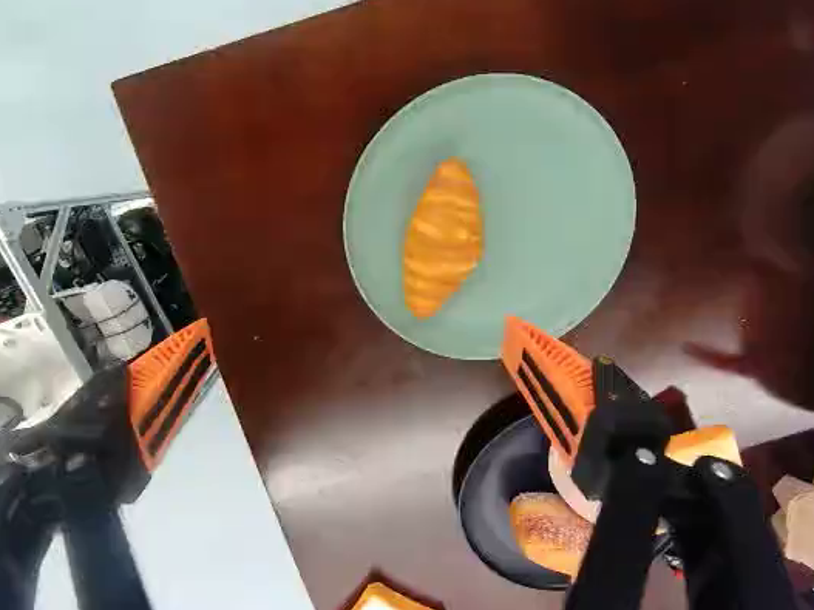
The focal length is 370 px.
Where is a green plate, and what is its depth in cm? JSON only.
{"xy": [552, 206], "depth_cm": 33.4}
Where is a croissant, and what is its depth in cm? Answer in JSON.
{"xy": [444, 240], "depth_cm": 30.8}
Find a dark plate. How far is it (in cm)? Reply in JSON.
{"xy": [482, 498], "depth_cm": 41.4}
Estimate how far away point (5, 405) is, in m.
0.58
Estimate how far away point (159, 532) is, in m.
1.34
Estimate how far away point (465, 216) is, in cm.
30.7
